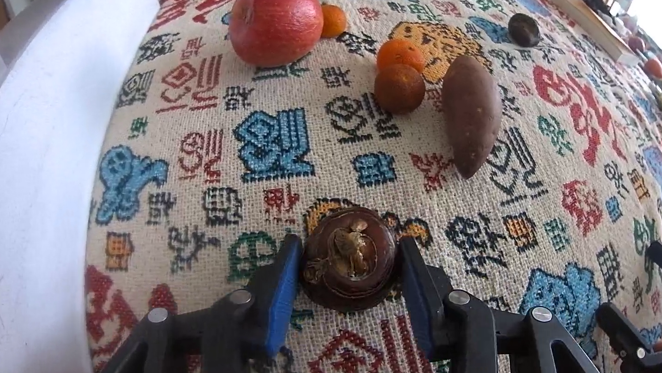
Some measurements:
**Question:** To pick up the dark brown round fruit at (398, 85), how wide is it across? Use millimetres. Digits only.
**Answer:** 31

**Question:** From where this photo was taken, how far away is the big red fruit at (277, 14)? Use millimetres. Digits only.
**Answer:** 147

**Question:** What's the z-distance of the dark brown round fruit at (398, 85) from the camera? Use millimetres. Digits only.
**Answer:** 158

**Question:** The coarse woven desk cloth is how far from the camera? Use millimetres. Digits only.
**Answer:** 151

